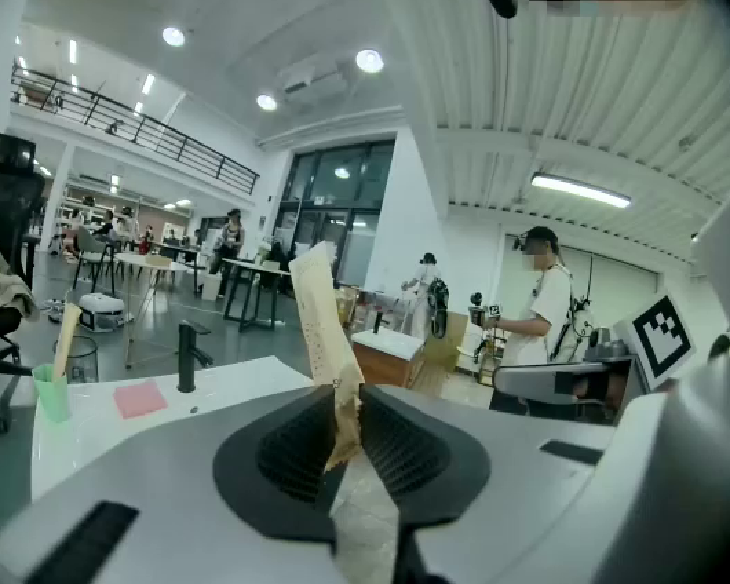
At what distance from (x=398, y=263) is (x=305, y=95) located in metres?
4.791

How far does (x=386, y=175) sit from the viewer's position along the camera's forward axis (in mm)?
4488

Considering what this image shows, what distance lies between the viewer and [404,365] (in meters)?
1.268

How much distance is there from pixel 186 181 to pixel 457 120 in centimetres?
602.9

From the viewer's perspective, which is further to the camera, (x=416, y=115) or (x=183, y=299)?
(x=183, y=299)

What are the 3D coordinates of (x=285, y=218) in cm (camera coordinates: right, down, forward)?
(-224.1, -209.8, 543.7)

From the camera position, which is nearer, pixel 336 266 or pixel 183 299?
pixel 183 299

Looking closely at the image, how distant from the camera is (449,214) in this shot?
3660 millimetres

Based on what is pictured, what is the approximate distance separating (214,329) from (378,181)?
449.9cm

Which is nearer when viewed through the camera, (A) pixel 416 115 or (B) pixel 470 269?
(A) pixel 416 115

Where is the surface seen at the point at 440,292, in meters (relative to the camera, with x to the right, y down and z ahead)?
(1.113, 0.017, 3.022)

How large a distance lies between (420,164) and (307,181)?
316.7 centimetres

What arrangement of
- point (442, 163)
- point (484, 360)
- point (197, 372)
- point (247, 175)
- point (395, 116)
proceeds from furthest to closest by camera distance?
1. point (247, 175)
2. point (395, 116)
3. point (484, 360)
4. point (442, 163)
5. point (197, 372)

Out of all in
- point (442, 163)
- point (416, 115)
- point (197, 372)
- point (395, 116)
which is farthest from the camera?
point (395, 116)

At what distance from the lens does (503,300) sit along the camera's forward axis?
3342 mm

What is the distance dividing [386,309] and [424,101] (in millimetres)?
2935

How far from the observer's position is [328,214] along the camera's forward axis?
4.977 metres

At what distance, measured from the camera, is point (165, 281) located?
9.305 ft

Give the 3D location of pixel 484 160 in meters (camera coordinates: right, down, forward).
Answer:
(1.516, -1.608, 2.146)

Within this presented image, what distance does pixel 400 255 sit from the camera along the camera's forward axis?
3.893 metres

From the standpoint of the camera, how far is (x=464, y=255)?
11.646ft

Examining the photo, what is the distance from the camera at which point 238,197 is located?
5171mm

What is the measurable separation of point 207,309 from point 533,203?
5.008 meters
